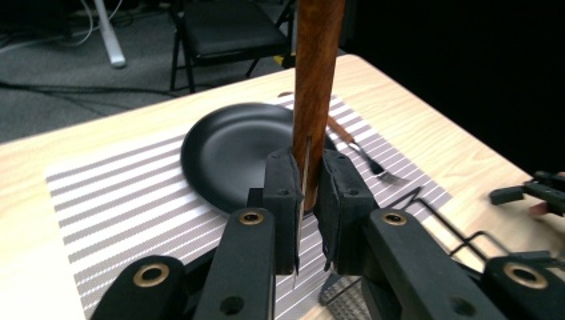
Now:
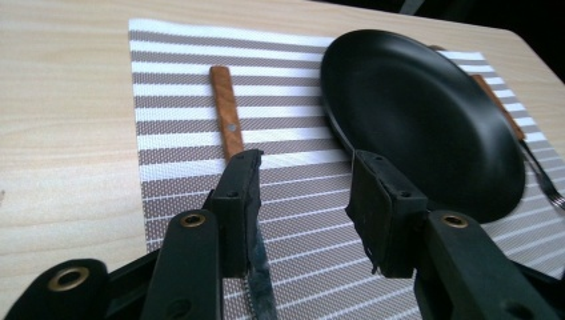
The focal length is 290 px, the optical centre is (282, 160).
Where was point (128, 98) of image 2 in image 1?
[54, 223]
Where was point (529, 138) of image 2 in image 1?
[360, 137]
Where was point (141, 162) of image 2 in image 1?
[71, 261]
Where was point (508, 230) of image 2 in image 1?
hidden
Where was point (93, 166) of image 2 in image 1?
[39, 276]
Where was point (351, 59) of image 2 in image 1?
[207, 136]
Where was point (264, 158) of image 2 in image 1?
[155, 227]
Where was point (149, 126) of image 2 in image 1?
[72, 236]
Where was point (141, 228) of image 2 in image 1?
[78, 303]
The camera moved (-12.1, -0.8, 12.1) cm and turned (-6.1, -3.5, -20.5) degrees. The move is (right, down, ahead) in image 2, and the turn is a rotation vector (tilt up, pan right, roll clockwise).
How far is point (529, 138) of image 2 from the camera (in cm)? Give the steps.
Match in image 1: (360, 137)
Lens distortion: small
Corrected for the turn = (360, 137) rotated by (6.1, 3.5, 20.5) degrees = (389, 138)
Shift in x = 389 - 529 = -140 px
Pixels from centre = 389 - 282 = 107 px
Depth = (focal length * move right - pixels from centre * move ahead) / shift = (290 * (-12.1) - 107 * 12.1) / (-140) = (-3509 - 1294.7) / (-140) = -4803.7 / (-140) = 34.3 cm
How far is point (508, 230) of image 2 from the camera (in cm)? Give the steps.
Match in image 1: hidden, so can't triangulate
Depth by eye ≈ 25.4 cm
